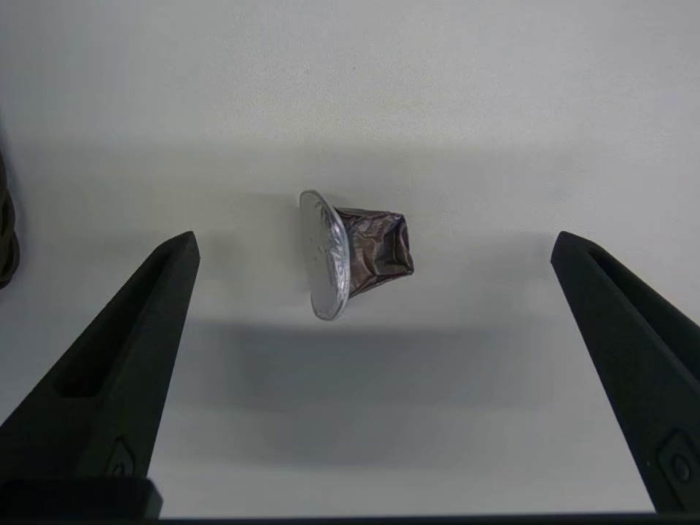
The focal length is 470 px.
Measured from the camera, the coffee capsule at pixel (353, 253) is 12.3 centimeters away.
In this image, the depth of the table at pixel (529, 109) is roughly 13.6 centimeters.
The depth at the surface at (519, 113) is 13.6 centimeters.
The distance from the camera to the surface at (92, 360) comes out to 8.0 centimeters.
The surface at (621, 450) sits 15.5 centimeters from the camera.
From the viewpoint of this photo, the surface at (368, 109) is 13.8 centimeters away.
